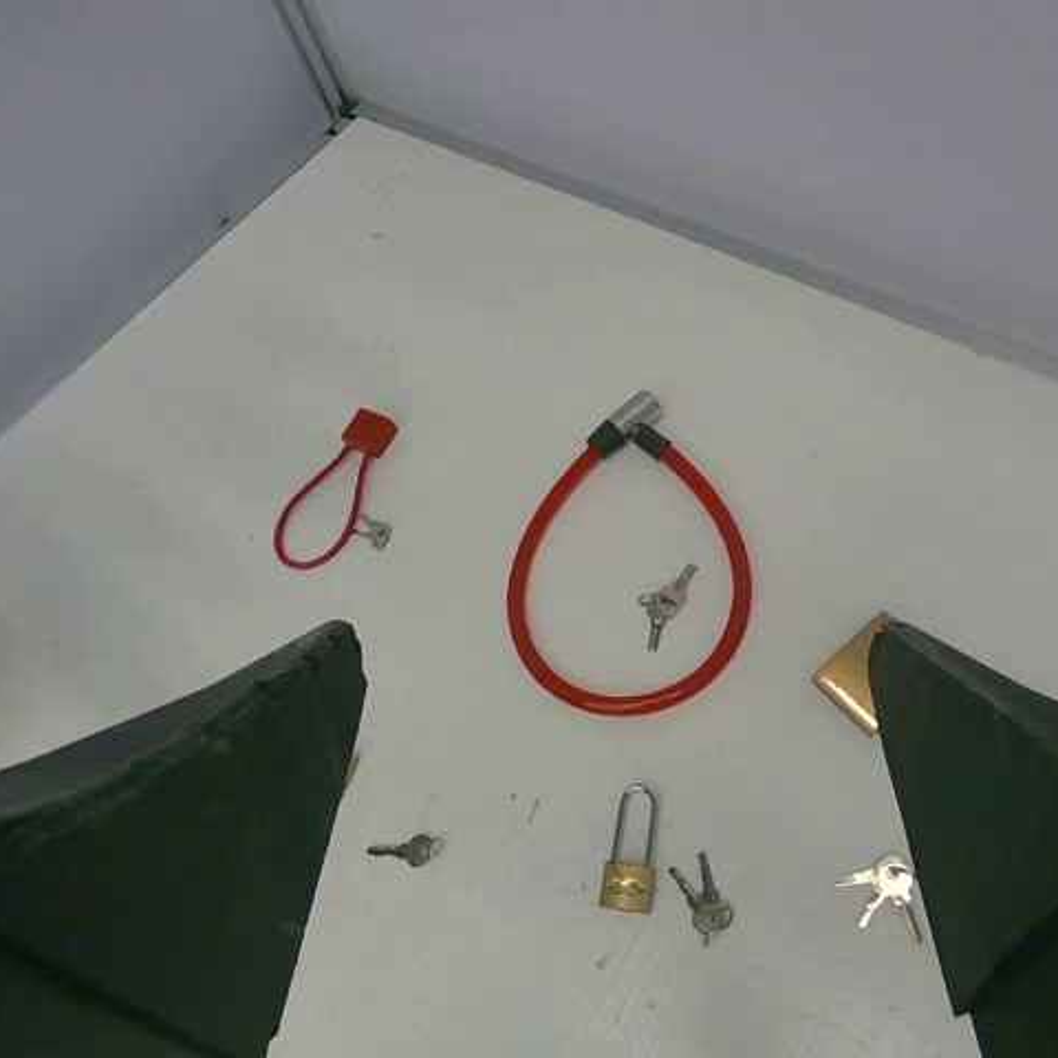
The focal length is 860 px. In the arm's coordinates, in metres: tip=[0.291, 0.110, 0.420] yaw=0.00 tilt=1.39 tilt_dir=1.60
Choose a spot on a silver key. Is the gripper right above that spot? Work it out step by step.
Silver key: at (715, 913)
Going straight down, the gripper lands at: (717, 901)
Error right in the picture ≈ -0.001 m
Error up in the picture ≈ -0.006 m
Picture right, in the arm's axes = (cos(yaw), sin(yaw)) = (cos(0.00), sin(0.00)) = (1.000, 0.000)
Picture up, in the arm's axes = (-sin(yaw), cos(yaw)) = (0.000, 1.000)
Move = error right · picture right + error up · picture up = -0.001 · (1.000, 0.000) + (-0.006) · (0.000, 1.000) = (-0.001, -0.006) m
Goal = tip + move = (0.291, 0.110) + (-0.001, -0.006) = (0.290, 0.104) m
Length of the move = √((-0.001)² + (-0.006)²) = 0.006 m
Lined up (within 0.02 m)? 0.006 < 0.02, so yes
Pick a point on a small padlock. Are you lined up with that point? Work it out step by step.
Small padlock: at (627, 891)
Going straight down, the gripper lands at: (717, 901)
Error right in the picture ≈ -0.051 m
Error up in the picture ≈ 0.006 m
Picture right, in the arm's axes = (cos(yaw), sin(yaw)) = (cos(0.00), sin(0.00)) = (1.000, 0.000)
Picture up, in the arm's axes = (-sin(yaw), cos(yaw)) = (0.000, 1.000)
Move = error right · picture right + error up · picture up = -0.051 · (1.000, 0.000) + 0.006 · (0.000, 1.000) = (-0.051, 0.006) m
Goal = tip + move = (0.291, 0.110) + (-0.051, 0.006) = (0.240, 0.116) m
Length of the move = √((-0.051)² + 0.006²) = 0.051 m
Lined up (within 0.02 m)? 0.051 ≥ 0.02, so no
